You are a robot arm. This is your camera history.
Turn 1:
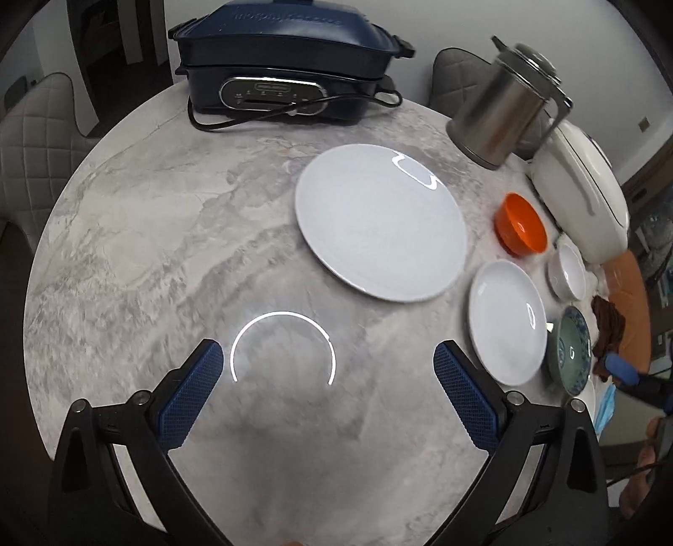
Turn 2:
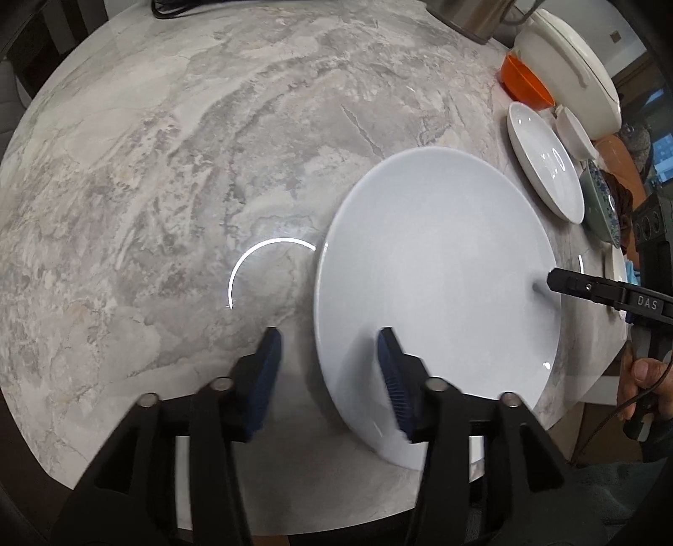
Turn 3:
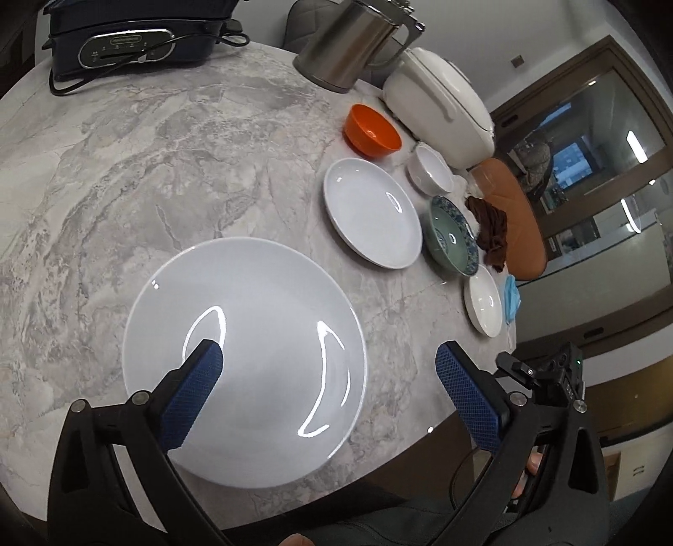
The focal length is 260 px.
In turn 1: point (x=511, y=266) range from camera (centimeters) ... 32.8
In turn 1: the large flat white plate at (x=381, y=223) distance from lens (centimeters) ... 31.3
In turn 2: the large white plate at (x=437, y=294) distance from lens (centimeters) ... 15.5
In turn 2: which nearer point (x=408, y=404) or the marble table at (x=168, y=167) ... point (x=408, y=404)
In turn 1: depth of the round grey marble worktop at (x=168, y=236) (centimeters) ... 24.6
